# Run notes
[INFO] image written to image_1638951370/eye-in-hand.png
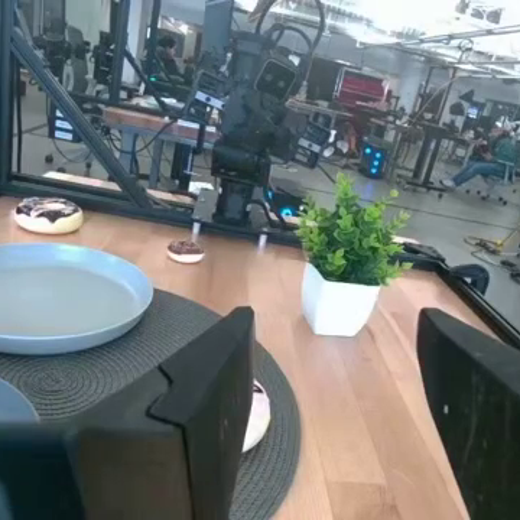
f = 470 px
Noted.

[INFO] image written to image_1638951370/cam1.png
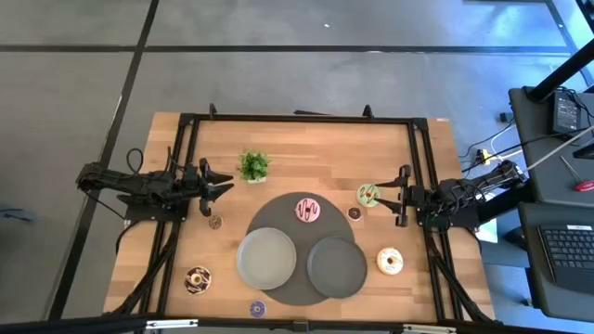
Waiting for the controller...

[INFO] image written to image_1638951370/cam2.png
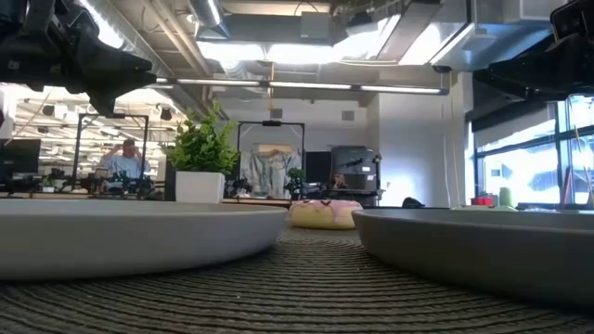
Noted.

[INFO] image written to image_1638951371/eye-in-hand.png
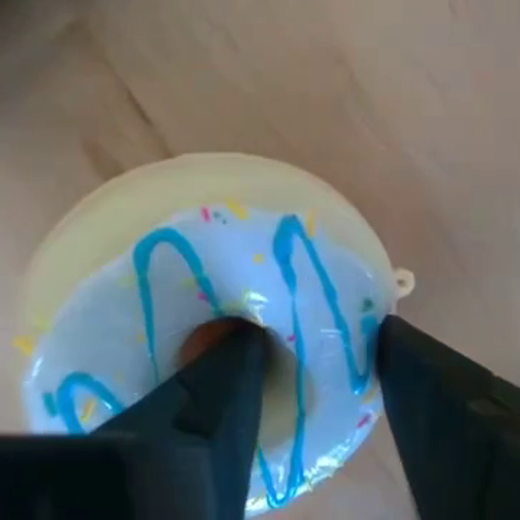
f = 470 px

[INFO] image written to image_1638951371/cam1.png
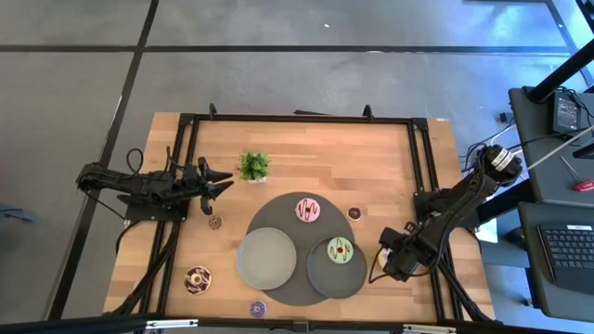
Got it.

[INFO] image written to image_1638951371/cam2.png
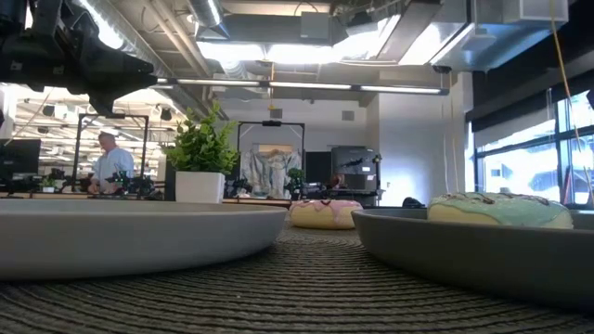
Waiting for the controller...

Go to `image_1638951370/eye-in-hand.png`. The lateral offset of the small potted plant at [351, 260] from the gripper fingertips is 56 millimeters right.
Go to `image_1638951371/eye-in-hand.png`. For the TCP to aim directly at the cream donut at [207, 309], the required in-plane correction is 25 millimeters left and 17 millimeters up.
